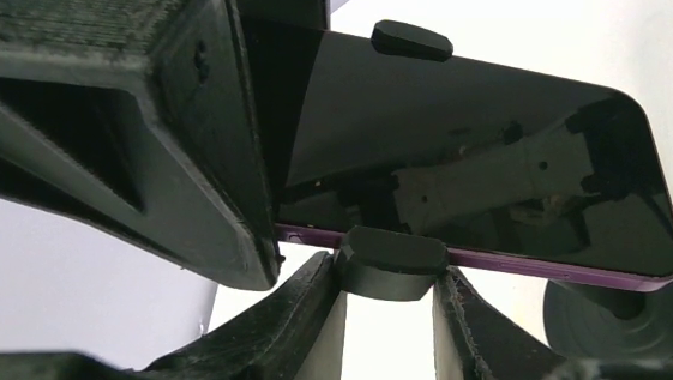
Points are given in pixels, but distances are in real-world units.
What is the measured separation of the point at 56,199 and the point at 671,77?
0.340 metres

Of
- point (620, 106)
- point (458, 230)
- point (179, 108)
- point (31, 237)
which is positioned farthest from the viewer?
point (31, 237)

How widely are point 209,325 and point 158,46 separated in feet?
2.156

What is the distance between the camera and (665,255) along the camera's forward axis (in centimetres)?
13.0

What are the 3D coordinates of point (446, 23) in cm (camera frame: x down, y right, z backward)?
(-16.8, 11.2, -52.0)

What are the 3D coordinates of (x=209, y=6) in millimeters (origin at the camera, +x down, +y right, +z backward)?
(-24, -16, -72)

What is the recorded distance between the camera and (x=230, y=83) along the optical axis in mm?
83

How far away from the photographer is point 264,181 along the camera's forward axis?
11.1 centimetres

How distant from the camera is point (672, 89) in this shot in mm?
303

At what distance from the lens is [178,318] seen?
0.679 meters

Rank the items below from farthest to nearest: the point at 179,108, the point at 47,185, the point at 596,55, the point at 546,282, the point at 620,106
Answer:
the point at 596,55
the point at 546,282
the point at 620,106
the point at 47,185
the point at 179,108

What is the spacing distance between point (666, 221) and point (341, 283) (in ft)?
0.307

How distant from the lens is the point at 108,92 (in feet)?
0.274

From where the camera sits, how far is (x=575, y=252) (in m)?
0.129

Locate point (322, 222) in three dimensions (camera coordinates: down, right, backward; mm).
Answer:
(8, -3, -123)

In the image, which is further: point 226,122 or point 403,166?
point 403,166

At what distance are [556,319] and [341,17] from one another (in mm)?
536

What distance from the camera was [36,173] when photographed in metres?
0.103

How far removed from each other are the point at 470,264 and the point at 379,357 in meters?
0.310

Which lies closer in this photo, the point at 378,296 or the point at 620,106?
the point at 378,296

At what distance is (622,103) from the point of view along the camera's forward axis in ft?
0.519

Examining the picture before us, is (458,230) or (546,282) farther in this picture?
(546,282)
